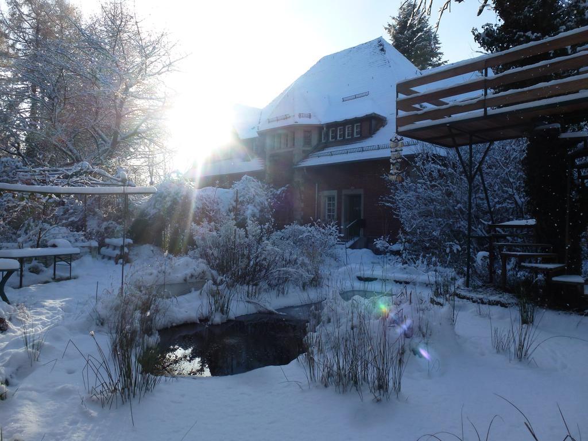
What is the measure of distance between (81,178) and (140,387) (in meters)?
5.07

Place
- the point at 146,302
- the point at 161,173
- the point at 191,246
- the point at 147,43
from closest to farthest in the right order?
the point at 146,302 → the point at 191,246 → the point at 147,43 → the point at 161,173

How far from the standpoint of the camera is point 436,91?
6.46 m

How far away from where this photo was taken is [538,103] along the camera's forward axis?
5.21 metres

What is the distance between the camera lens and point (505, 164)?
29.3 feet

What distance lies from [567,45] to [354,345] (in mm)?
4906

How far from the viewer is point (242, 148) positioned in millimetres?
23078

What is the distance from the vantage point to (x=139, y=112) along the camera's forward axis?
14.1m

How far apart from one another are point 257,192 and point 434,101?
7250 millimetres

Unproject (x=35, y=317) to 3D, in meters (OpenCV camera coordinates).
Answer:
(-3.25, 1.22, 4.84)

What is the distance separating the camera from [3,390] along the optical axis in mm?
2797

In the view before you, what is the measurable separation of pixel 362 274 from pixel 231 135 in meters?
17.3

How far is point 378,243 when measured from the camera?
1186 centimetres

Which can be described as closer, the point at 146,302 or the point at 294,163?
the point at 146,302

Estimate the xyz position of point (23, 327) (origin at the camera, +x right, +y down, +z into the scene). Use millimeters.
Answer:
(-2990, 1183, 4238)

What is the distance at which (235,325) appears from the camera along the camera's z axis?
5.80m

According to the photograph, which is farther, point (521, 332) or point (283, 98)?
point (283, 98)

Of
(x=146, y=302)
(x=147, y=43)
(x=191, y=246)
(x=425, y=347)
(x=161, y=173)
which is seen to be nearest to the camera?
(x=425, y=347)

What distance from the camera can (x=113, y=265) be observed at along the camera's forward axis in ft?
32.2

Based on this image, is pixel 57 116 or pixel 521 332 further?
pixel 57 116

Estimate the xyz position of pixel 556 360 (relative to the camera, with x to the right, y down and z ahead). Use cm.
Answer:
(253, 135, 370)

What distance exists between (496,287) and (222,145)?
65.5 feet

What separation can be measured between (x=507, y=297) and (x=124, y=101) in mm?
12230
